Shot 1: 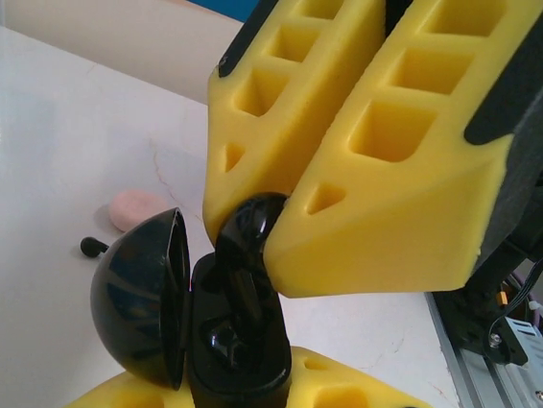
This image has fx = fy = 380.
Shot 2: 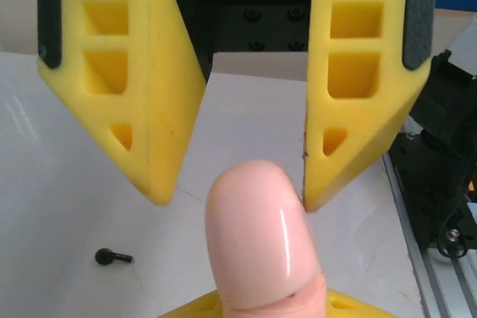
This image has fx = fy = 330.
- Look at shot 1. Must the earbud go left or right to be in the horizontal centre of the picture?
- Right
